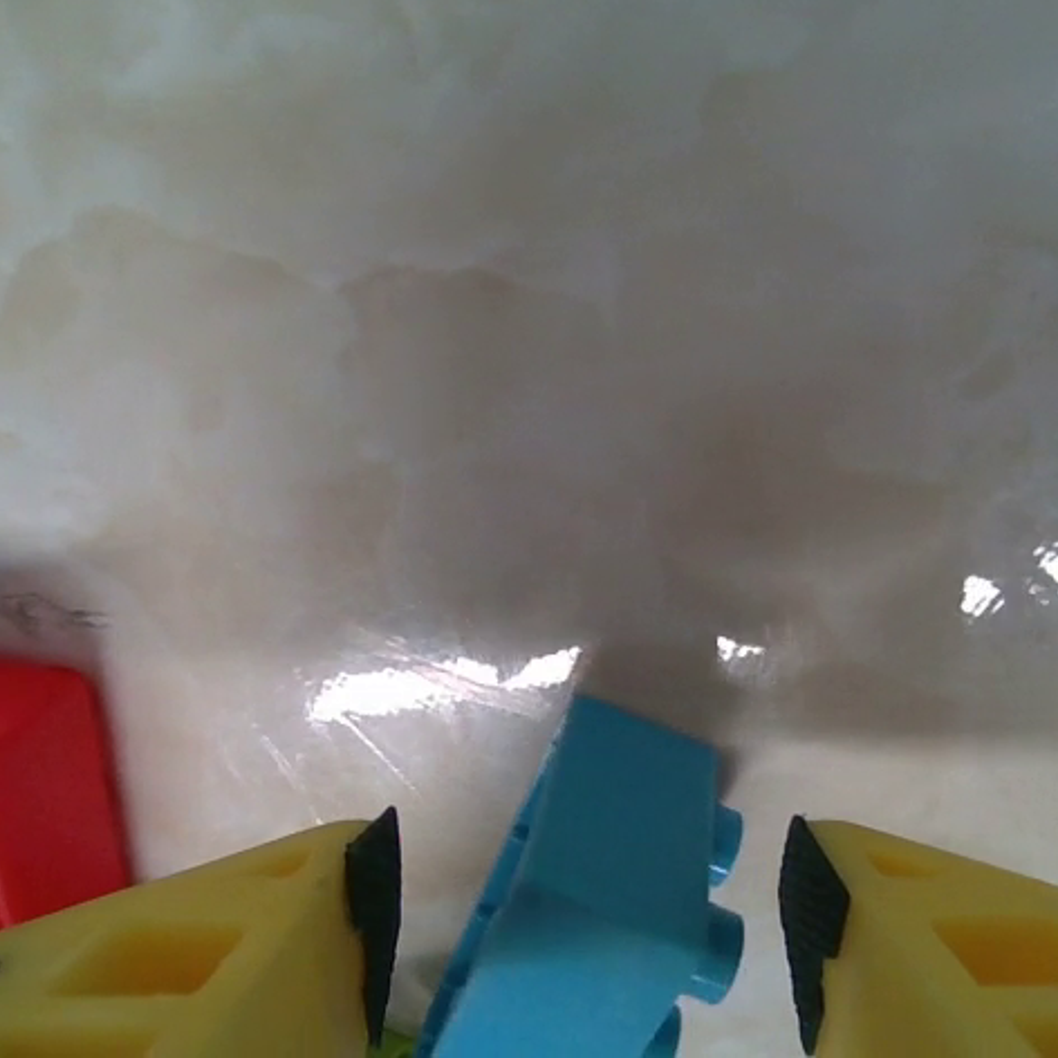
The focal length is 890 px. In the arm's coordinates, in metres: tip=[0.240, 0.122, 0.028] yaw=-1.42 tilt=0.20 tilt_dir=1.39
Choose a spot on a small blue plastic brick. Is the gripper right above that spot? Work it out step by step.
Small blue plastic brick: pixel (595, 924)
Where the gripper would land: (589, 862)
Error right in the picture ≈ 0.002 m
Error up in the picture ≈ 0.001 m
Picture right, in the arm's axes = (cos(yaw), sin(yaw)) = (cos(-1.42), sin(-1.42)) = (0.150, -0.989)
Picture up, in the arm's axes = (-sin(yaw), cos(yaw)) = (0.989, 0.150)
Move = error right × picture right + error up × picture up = 0.002 × (0.150, -0.989) + 0.001 × (0.989, 0.150) = (0.001, -0.002) m
Goal = tip + move = (0.240, 0.122) + (0.001, -0.002) = (0.241, 0.120) m
Length of the move = √(0.001² + (-0.002)²) = 0.002 m
Lined up (within 0.02 m)? 0.002 < 0.02, so yes
